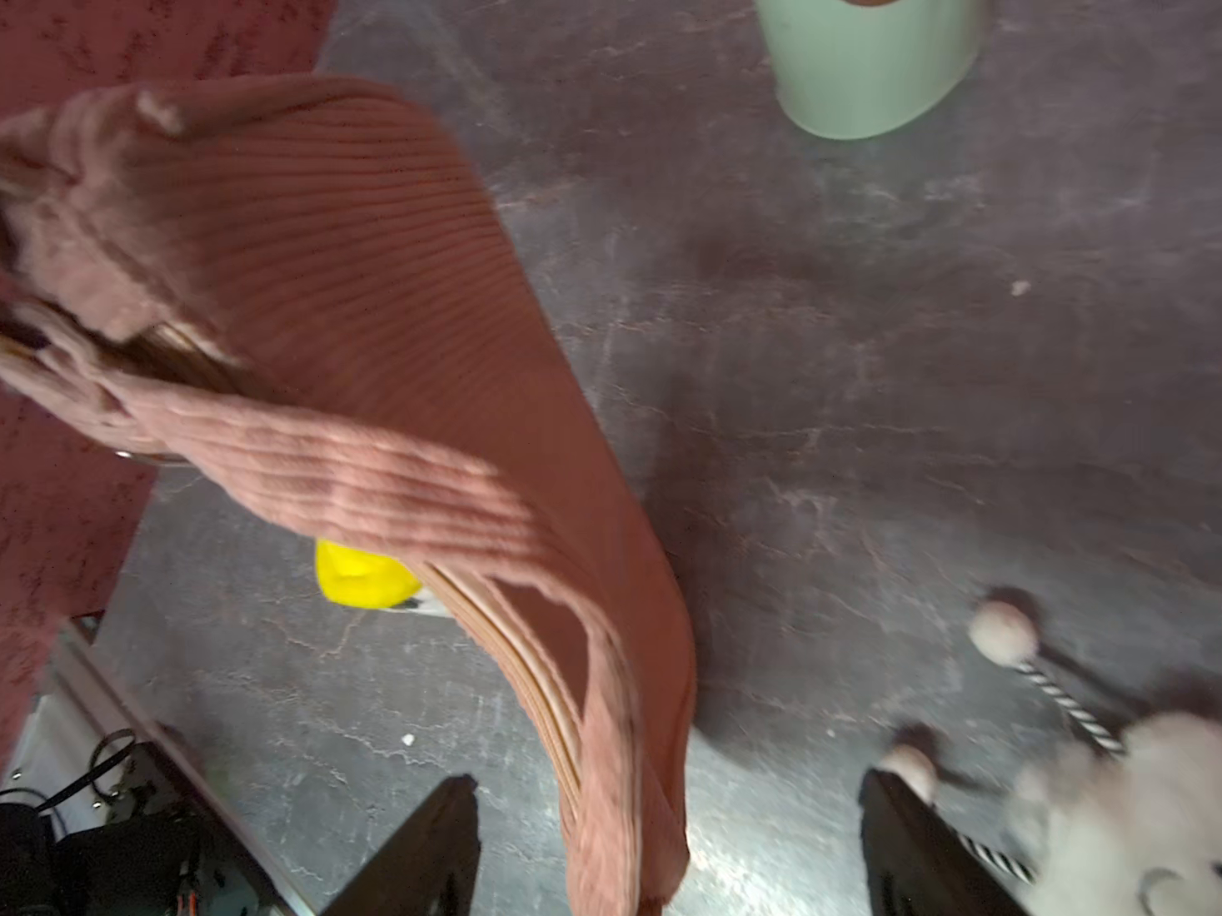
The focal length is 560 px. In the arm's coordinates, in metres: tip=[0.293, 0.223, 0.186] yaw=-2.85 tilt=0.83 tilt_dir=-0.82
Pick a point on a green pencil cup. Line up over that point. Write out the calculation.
Green pencil cup: pixel (868, 60)
Going straight down, the gripper lands at: (836, 711)
Error right in the image ≈ 0.040 m
Error up in the image ≈ 0.265 m
Image right, in the arm's axes = (cos(yaw), sin(yaw)) = (cos(-2.85), sin(-2.85)) = (-0.958, -0.287)
Image up, in the arm's axes = (-sin(yaw), cos(yaw)) = (0.287, -0.958)
Move = error right * image right + error up * image up = 0.040 * (-0.958, -0.287) + 0.265 * (0.287, -0.958) = (0.038, -0.265) m
New position = tip + move = (0.293, 0.223) + (0.038, -0.265) = (0.331, -0.042) m
Length of the move = sqrt(0.038^2 + (-0.265)^2) = 0.268 m
Lined up already (within 0.02 m)? 0.268 >= 0.02, so no
